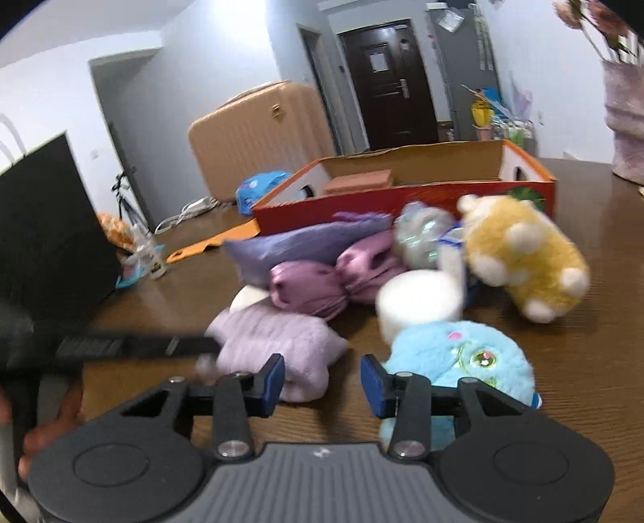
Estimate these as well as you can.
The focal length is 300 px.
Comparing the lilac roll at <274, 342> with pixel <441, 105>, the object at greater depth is pixel <441, 105>.
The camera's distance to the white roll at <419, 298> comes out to 0.187 m.
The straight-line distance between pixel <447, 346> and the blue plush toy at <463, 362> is 0.013 m.
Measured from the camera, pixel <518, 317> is 0.185 m away.
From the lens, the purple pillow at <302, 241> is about 0.231 m away.
